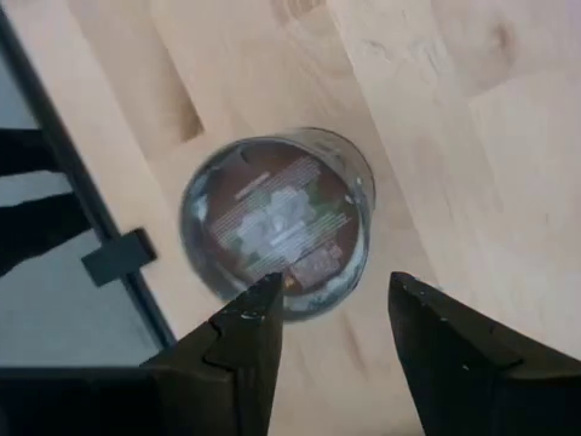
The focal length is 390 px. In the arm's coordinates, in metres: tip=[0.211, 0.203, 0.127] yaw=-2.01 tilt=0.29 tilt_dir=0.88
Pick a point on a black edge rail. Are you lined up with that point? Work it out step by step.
Black edge rail: pixel (65, 158)
Spot straight below the gripper: (358, 231)
Error right in the picture: about -0.224 m
Error up in the picture: about 0.011 m
Picture right, in the arm's axes = (cos(yaw), sin(yaw)) = (cos(-2.01), sin(-2.01)) = (-0.425, -0.905)
Picture up, in the arm's axes = (-sin(yaw), cos(yaw)) = (0.905, -0.425)
Move = error right * picture right + error up * picture up = -0.224 * (-0.425, -0.905) + 0.011 * (0.905, -0.425) = (0.105, 0.198) m
New position = tip + move = (0.211, 0.203) + (0.105, 0.198) = (0.316, 0.401) m
Length of the move = sqrt(0.105^2 + 0.198^2) = 0.224 m
Lined up (within 0.02 m)? 0.224 >= 0.02, so no
